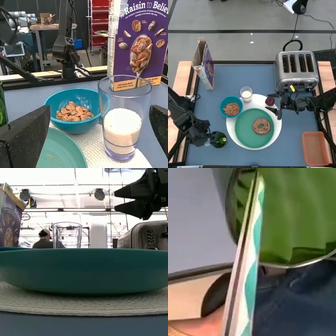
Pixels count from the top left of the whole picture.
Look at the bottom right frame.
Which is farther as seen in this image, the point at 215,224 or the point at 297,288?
the point at 297,288

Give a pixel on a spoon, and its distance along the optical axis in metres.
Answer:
[243,276], 0.111 metres

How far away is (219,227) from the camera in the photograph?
0.864 ft

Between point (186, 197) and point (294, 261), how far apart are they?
0.395ft

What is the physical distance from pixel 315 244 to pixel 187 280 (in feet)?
0.59

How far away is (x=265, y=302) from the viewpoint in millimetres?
508

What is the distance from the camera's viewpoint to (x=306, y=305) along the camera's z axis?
470 millimetres

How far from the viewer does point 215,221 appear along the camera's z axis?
257 millimetres

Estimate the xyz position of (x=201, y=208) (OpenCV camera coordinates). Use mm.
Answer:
(-48, -41, 241)

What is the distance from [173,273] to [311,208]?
179mm

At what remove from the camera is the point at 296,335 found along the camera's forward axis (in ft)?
1.65

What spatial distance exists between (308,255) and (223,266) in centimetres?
15.9

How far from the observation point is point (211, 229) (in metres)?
0.26

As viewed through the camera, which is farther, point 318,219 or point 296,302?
point 296,302

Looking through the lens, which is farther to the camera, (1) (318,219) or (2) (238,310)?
(1) (318,219)

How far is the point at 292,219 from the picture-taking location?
0.552 ft

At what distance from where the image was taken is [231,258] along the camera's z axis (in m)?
0.30

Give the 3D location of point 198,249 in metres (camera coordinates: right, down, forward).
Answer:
(-0.058, -0.003, 0.274)
